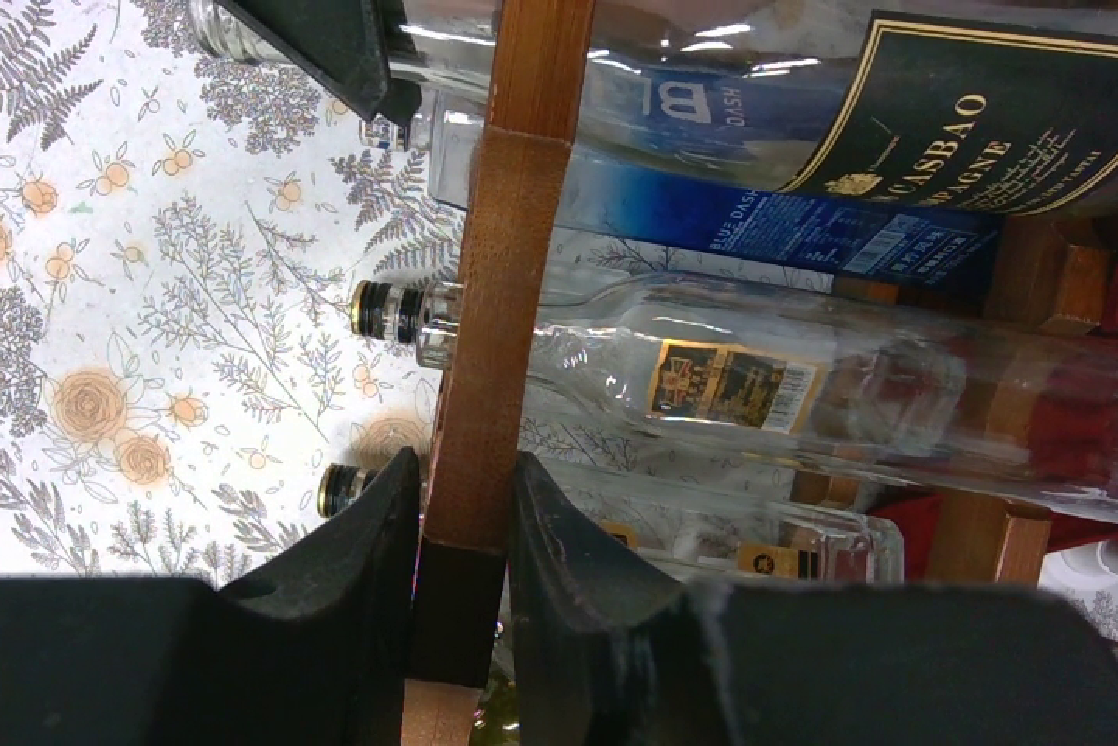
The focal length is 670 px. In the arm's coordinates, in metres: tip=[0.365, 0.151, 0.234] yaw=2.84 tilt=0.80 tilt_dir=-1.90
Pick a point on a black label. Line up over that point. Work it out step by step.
Black label: pixel (960, 117)
Spot straight below the gripper: (464, 463)
Error right in the image ≈ 0.134 m
Error up in the image ≈ 0.086 m
Image right, in the arm's axes = (cos(yaw), sin(yaw)) = (cos(2.84), sin(2.84)) = (-0.955, 0.297)
Image up, in the arm's axes = (-sin(yaw), cos(yaw)) = (-0.297, -0.955)
Move = error right × image right + error up × image up = 0.134 × (-0.955, 0.297) + 0.086 × (-0.297, -0.955) = (-0.154, -0.042) m
Goal = tip + move = (0.365, 0.151) + (-0.154, -0.042) = (0.211, 0.109) m
Distance to move = √((-0.154)² + (-0.042)²) = 0.160 m
Already lined up (within 0.02 m)? 0.160 ≥ 0.02, so no
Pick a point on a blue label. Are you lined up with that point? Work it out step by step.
Blue label: pixel (797, 226)
Spot straight below the gripper: (464, 463)
Error right in the image ≈ 0.136 m
Error up in the image ≈ 0.071 m
Image right, in the arm's axes = (cos(yaw), sin(yaw)) = (cos(2.84), sin(2.84)) = (-0.955, 0.297)
Image up, in the arm's axes = (-sin(yaw), cos(yaw)) = (-0.297, -0.955)
Move = error right × image right + error up × image up = 0.136 × (-0.955, 0.297) + 0.071 × (-0.297, -0.955) = (-0.151, -0.027) m
Goal = tip + move = (0.365, 0.151) + (-0.151, -0.027) = (0.214, 0.124) m
Distance to move = √((-0.151)² + (-0.027)²) = 0.153 m
Lined up (within 0.02 m)? 0.153 ≥ 0.02, so no
